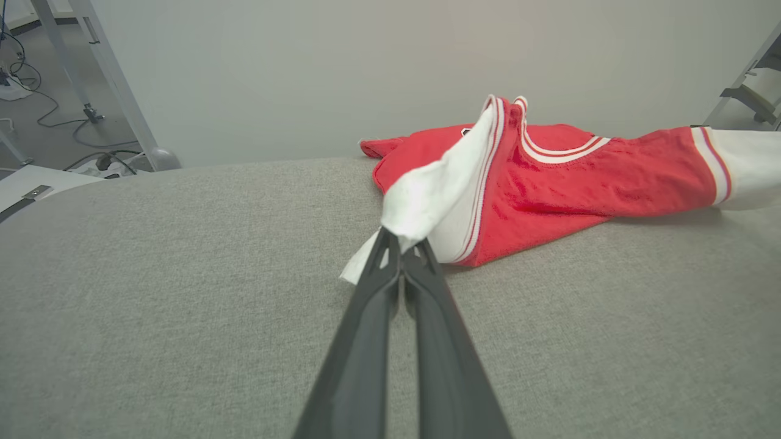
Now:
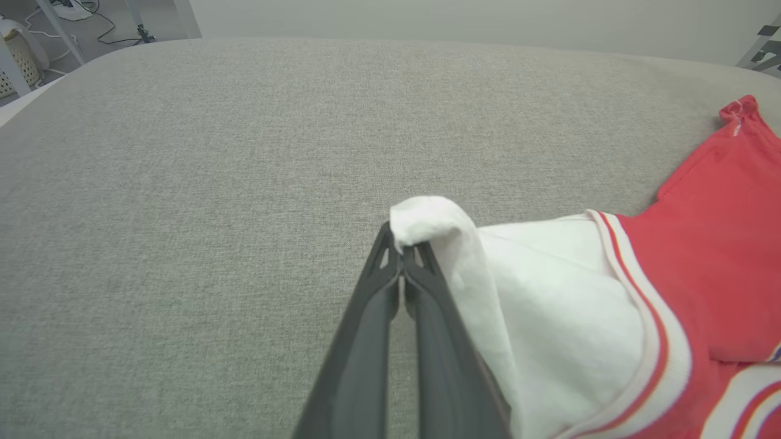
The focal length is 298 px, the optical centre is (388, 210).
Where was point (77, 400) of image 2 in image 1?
out of view
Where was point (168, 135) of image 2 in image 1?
[109, 410]
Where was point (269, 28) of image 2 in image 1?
[234, 127]
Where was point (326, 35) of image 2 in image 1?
[298, 130]
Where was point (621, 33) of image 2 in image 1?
[598, 106]
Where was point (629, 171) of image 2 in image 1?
[707, 359]
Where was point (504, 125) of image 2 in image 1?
[555, 311]
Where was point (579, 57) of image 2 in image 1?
hidden
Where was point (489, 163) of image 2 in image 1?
[560, 393]
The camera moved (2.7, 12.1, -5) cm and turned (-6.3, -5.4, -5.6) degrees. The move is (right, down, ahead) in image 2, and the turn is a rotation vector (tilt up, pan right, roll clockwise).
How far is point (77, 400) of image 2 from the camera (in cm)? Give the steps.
Same point in image 1: out of view, so can't triangulate
Depth: about 11.2 cm
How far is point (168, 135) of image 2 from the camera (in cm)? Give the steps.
Same point in image 1: (109, 410)
Lens distortion: too large to triangulate
Depth: about 20.6 cm
